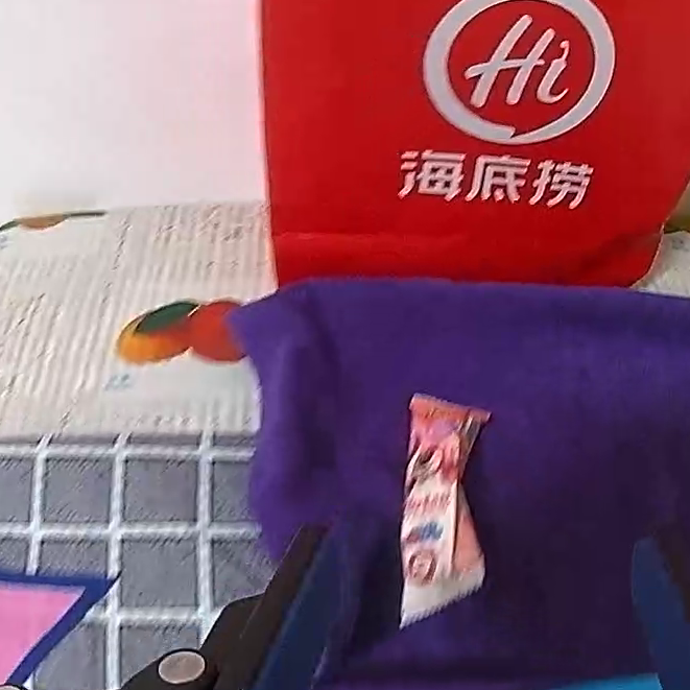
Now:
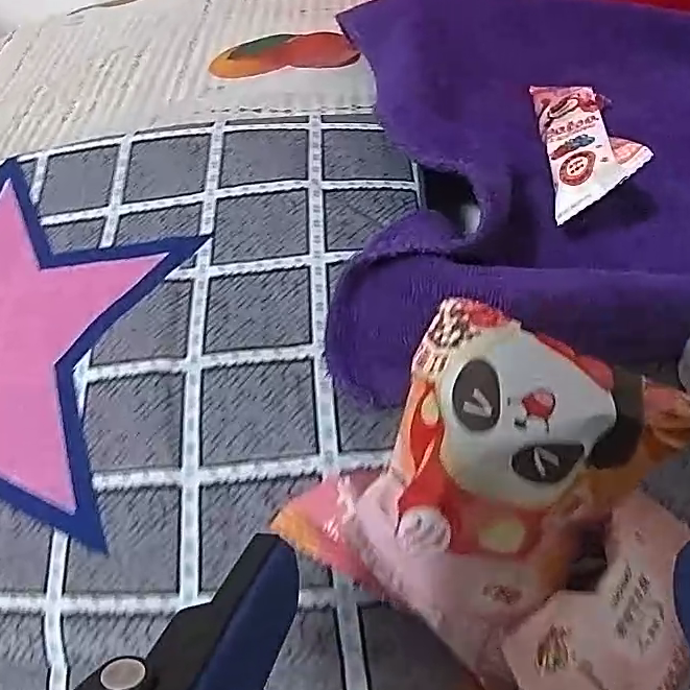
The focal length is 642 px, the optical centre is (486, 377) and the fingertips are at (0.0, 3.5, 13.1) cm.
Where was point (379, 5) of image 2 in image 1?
[266, 308]
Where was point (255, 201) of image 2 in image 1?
[152, 546]
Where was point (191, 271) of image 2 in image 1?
[104, 614]
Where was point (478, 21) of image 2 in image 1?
[361, 332]
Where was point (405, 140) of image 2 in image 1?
[279, 501]
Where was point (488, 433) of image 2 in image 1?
out of view
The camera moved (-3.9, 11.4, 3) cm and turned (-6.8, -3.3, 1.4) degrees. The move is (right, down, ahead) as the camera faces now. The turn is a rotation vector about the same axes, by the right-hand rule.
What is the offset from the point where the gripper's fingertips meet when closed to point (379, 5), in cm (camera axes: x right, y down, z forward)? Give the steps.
In image 1: (266, 308)
Lens distortion: too large to triangulate
Depth ≈ 26.9 cm
Right of the camera ≈ -5.2 cm
Down from the camera ≈ -17.9 cm
Offset = (right, down, depth) - fingertips = (-5.2, -17.9, 26.9) - (0.0, 3.5, 13.1) = (-5.2, -21.4, 13.8) cm
Between the fingers? no
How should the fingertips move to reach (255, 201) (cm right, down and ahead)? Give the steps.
In image 1: (152, 546)
Lens distortion: too large to triangulate
Depth ≈ 22.9 cm
Right of the camera ≈ -8.9 cm
Down from the camera ≈ -6.8 cm
Offset = (right, down, depth) - fingertips = (-8.9, -6.8, 22.9) - (0.0, 3.5, 13.1) = (-8.9, -10.3, 9.8) cm
Between the fingers? no
